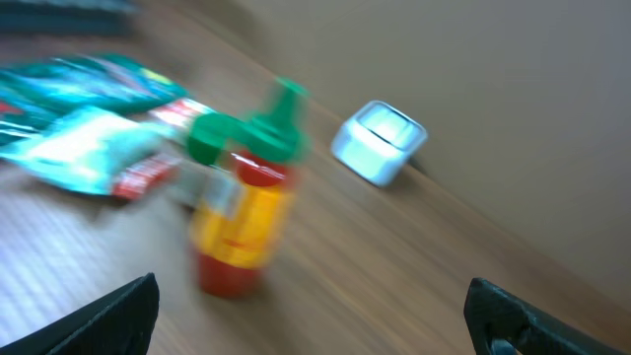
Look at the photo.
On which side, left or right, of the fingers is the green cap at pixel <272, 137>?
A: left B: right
A
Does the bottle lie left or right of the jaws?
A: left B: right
A
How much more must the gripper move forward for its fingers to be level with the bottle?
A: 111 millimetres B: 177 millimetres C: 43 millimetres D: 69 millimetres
A
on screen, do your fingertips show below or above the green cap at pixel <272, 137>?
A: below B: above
A
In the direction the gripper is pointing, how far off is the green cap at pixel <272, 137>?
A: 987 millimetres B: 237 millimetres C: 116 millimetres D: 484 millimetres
C
